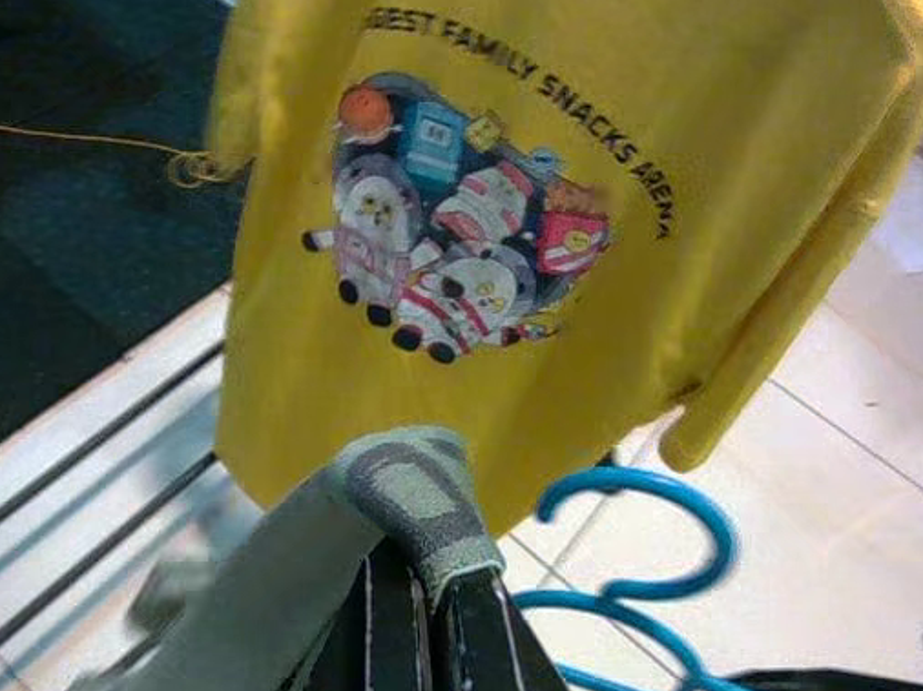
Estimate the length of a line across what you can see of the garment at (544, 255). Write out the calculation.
Actual size: about 42.8 cm
Endpoints: (236, 255), (849, 255)
Apparent size = 849 - 236 = 613 px
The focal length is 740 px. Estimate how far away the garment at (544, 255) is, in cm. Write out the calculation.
Depth = focal length * actual size / apparent size = 740 * 42.8 / 613 = 51.7 cm
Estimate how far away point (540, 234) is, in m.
0.482
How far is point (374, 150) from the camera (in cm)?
49.9
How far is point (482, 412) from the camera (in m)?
0.584
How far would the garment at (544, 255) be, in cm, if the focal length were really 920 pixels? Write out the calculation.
Depth = focal length * actual size / apparent size = 920 * 42.8 / 613 = 64.2 cm
